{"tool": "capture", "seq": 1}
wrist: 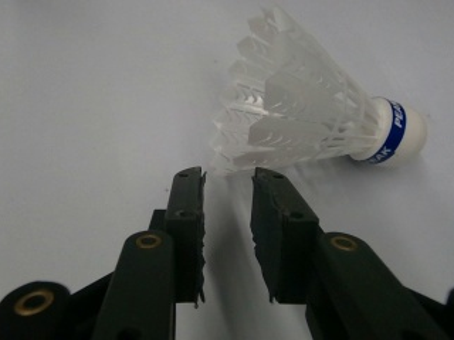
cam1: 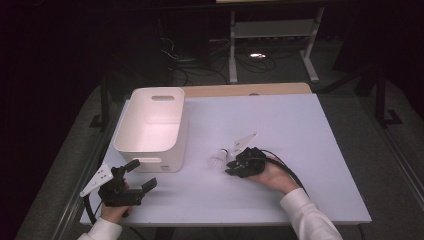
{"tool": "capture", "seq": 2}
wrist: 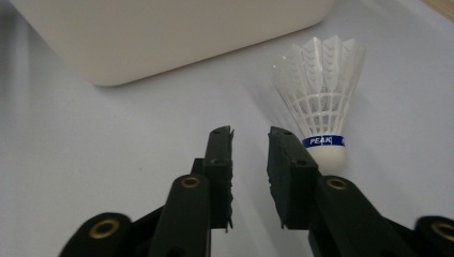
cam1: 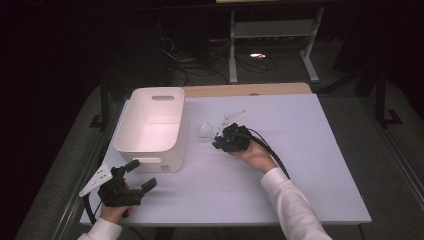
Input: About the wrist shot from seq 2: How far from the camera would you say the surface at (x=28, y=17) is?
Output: Approx. 5.0 inches.
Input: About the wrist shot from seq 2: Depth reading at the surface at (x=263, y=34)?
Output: Approx. 8.0 inches.
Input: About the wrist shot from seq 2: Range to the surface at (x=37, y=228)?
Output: Approx. 5.8 inches.
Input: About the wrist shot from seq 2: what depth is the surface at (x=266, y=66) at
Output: Approx. 8.3 inches.
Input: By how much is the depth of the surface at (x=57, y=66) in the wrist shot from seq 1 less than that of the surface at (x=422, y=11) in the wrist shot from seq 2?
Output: 3.6 inches.
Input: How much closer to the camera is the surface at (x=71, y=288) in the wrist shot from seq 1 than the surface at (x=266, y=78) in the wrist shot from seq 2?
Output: 3.6 inches.
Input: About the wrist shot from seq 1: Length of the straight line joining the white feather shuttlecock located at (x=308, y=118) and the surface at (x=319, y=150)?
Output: Approx. 0.5 inches.
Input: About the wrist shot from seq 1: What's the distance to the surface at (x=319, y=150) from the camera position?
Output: Approx. 3.8 inches.
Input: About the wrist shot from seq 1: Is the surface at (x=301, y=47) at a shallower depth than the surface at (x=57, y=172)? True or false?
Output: True.
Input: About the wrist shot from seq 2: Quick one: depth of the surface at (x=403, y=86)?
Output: Approx. 7.7 inches.
